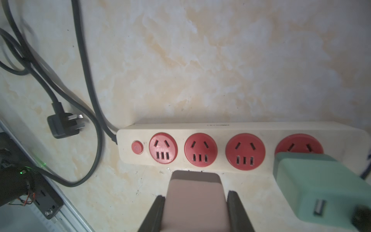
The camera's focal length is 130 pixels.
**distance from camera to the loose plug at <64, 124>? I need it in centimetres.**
20.3

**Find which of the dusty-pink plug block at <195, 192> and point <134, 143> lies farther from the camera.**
point <134, 143>

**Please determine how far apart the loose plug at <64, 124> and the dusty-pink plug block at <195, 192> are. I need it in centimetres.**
23.2

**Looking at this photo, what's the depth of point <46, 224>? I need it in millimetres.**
323

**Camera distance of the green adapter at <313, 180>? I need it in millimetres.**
89

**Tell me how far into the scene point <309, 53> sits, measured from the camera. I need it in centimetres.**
12.6

